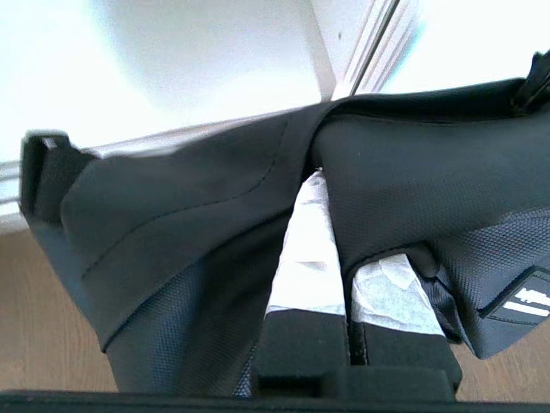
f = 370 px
> depth of the surface at (x=195, y=62)
723 mm
> Would you say the surface at (x=99, y=105) sits under 300 mm away from the camera? Return a boolean.
false
> Work out how far the surface at (x=47, y=376) is from the camera's viewpoint.
627 mm
> Give me the range from the camera to the surface at (x=18, y=69).
692 mm
> Give me the range from the camera to the surface at (x=0, y=321).
646 mm
> Give me the range from the camera to the surface at (x=39, y=285).
665 mm
